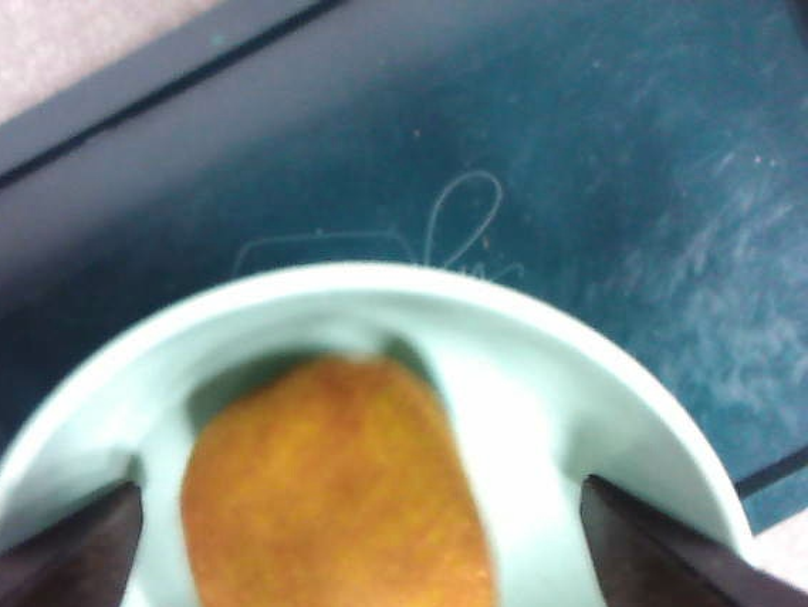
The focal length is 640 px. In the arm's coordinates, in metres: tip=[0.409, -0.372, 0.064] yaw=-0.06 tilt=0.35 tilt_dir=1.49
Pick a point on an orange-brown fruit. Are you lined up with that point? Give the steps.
Orange-brown fruit: pixel (332, 546)
Going straight down, the gripper lands at: (369, 497)
Offset right in the image: about -0.006 m
Offset up in the image: about -0.003 m
Image right, in the arm's axes = (cos(yaw), sin(yaw)) = (cos(-0.06), sin(-0.06)) = (0.998, -0.060)
Image up, in the arm's axes = (-sin(yaw), cos(yaw)) = (0.060, 0.998)
Move = offset right * image right + offset up * image up = -0.006 * (0.998, -0.060) + (-0.003) * (0.060, 0.998) = (-0.006, -0.003) m
Target = tip + move = (0.409, -0.372) + (-0.006, -0.003) = (0.403, -0.375) m
Length of the move = sqrt((-0.006)^2 + (-0.003)^2) = 0.007 m
Lined up (within 0.02 m)? 0.007 < 0.02, so yes
